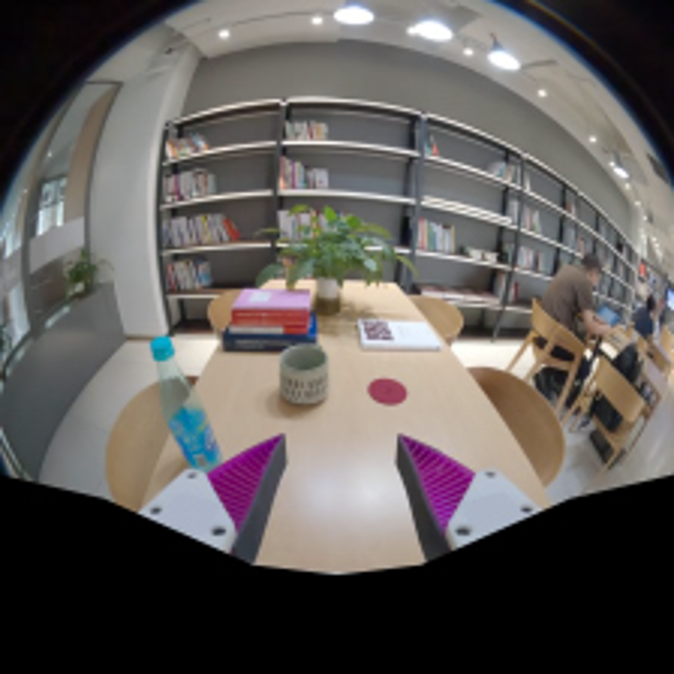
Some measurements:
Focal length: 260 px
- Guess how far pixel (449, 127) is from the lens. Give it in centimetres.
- 155.4 centimetres.
